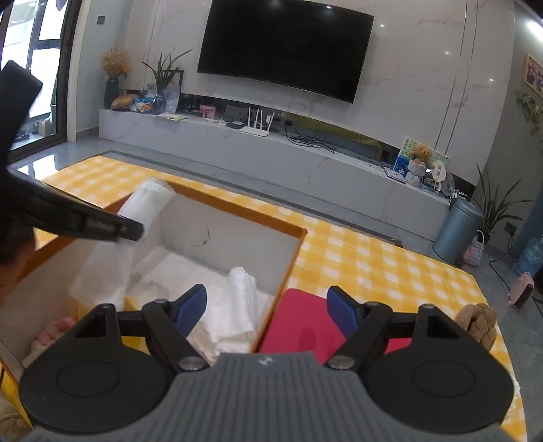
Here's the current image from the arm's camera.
Operator: The surface at column 232, row 37: less than 0.8 meters from camera?
Robot: No.
Operator: Check: the surface at column 475, row 309 nearer than 0.1 meters to camera?
Robot: No.
Operator: What is the distance between the camera and the surface at column 234, row 163 (metres)? A rough figure will do.
Robot: 1.7
Operator: distance from camera to the surface at column 148, row 118 (metres)? A rough figure will do.
Robot: 1.7
Operator: So which is further, the surface at column 62, row 264 or the surface at column 295, row 344?
Robot: surface at column 62, row 264
Operator: Tell me how far into the scene the surface at column 462, row 255 sits, measured from the camera. I need it in metres. A rough figure will do.
Robot: 1.3
